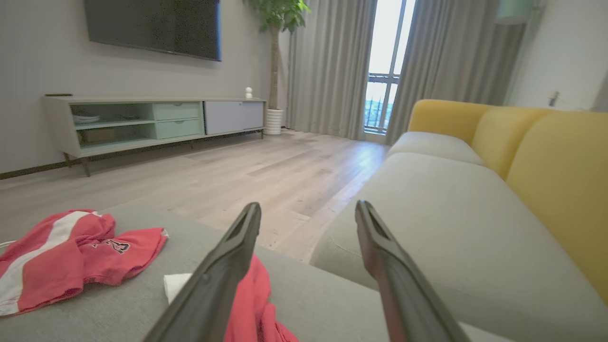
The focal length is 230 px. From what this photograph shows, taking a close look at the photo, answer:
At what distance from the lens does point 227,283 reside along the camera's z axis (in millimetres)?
75

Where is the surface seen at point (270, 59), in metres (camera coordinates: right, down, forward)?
(-0.482, -1.873, 3.329)

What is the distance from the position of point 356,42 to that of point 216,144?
236.6 centimetres

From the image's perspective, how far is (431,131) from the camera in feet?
7.70

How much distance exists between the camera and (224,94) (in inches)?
109.91

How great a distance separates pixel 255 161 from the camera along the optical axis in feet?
7.04

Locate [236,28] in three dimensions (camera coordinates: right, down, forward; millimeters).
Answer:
(-790, -1890, 2702)

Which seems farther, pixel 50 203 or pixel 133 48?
pixel 133 48

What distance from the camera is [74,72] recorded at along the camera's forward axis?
1.56 m

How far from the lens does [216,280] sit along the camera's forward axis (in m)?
0.07

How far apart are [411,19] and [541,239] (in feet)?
10.89

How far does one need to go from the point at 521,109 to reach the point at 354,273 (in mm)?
1592

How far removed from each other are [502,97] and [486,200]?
281.5 centimetres

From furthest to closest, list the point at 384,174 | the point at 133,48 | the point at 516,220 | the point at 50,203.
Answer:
the point at 133,48 > the point at 50,203 > the point at 384,174 > the point at 516,220

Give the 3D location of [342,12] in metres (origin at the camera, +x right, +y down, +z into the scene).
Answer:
(0.532, -2.453, 3.178)

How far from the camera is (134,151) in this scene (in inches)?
83.88

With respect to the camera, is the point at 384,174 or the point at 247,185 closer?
the point at 384,174

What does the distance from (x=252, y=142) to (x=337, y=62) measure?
177.6cm

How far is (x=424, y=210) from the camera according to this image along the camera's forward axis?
0.61 meters

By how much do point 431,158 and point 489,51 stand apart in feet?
8.09

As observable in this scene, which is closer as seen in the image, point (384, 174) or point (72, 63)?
point (384, 174)

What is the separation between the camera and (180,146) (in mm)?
2454

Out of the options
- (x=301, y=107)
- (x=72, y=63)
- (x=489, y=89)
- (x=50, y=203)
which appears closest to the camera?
(x=50, y=203)
